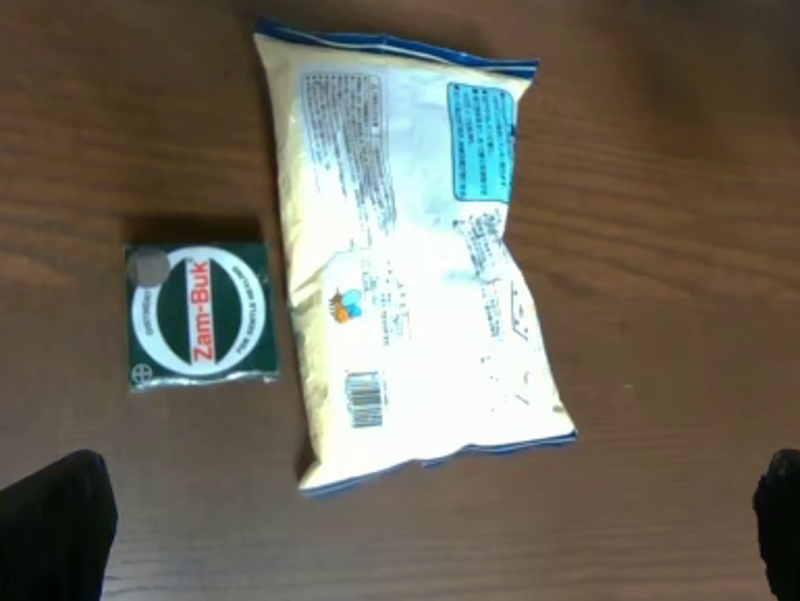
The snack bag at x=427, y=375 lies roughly 21.1 cm from the fingertips.
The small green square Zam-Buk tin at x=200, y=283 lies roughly 22.4 cm from the fingertips.
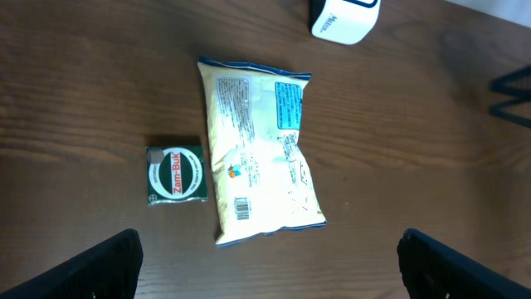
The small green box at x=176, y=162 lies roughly 22.4 cm from the fingertips.
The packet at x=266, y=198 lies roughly 20.9 cm from the fingertips.
